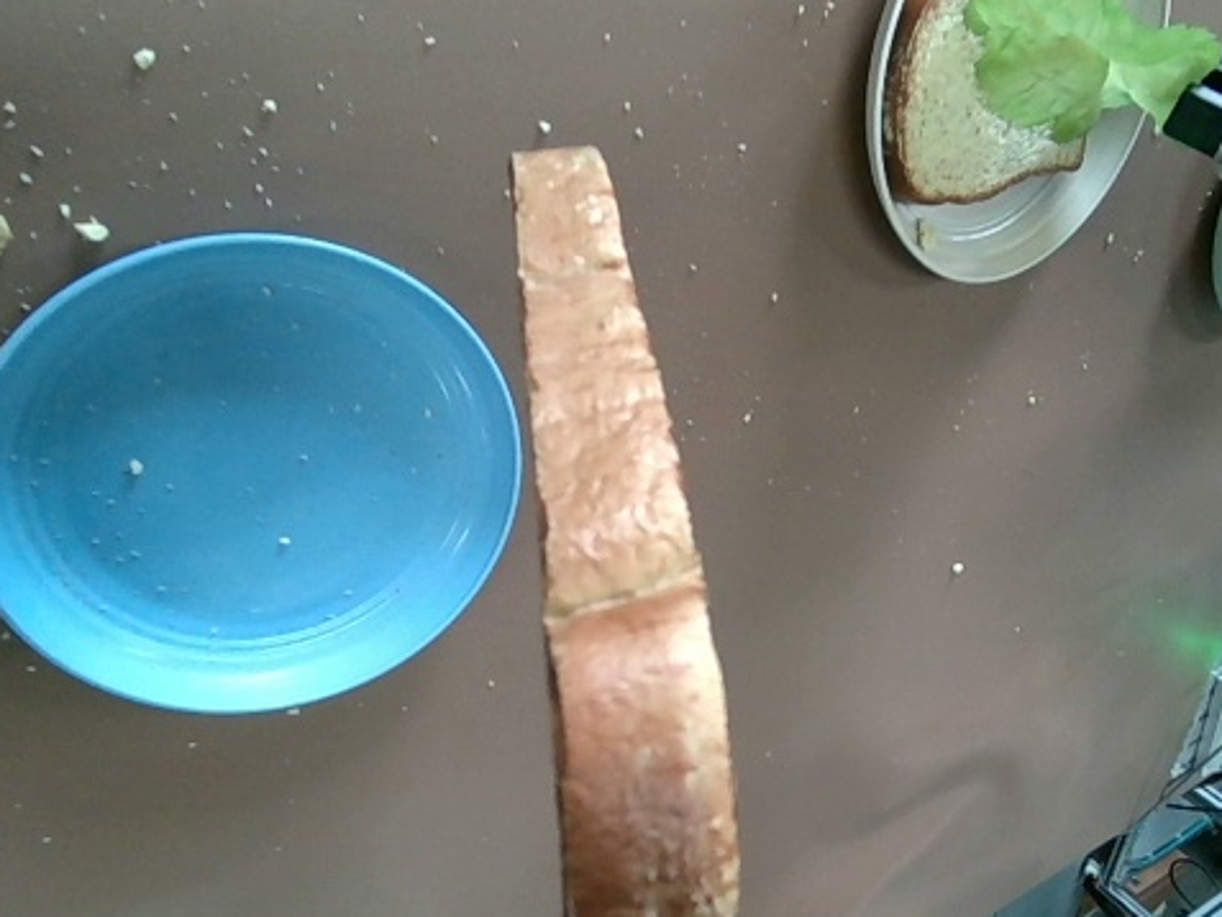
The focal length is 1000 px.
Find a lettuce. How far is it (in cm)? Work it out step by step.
Pixel: (1069, 57)
Edge pixels: (982, 56), (1220, 56)
Apparent size = 1220 − 982 = 238 px
True size ≈ 10.3 cm
Depth = focal length × true size ÷ apparent size = 1000 × 10.3 ÷ 238 = 43.3 cm
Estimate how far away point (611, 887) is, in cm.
9.8
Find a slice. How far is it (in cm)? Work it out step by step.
Pixel: (641, 744)
Edge pixels: (548, 642), (707, 631)
Apparent size = √((707 − 548)² + (642 − 631)²) = 159 px
True size ≈ 1.6 cm
Depth = focal length × true size ÷ apparent size = 1000 × 1.6 ÷ 159 = 10.1 cm
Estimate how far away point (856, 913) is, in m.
0.885
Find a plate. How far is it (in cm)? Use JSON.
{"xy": [236, 457], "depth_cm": 37.9}
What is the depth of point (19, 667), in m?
0.378
